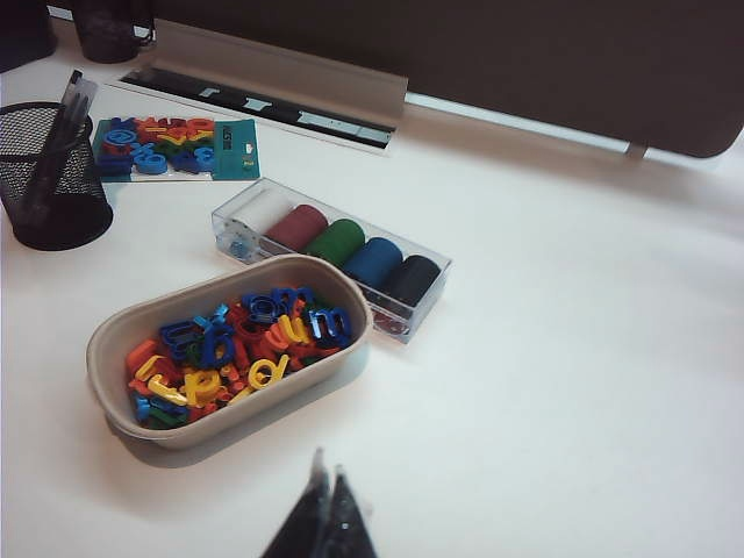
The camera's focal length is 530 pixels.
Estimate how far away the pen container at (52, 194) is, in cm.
45.5
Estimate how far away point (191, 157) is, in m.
0.580
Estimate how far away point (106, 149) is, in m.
0.575
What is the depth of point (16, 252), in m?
0.464
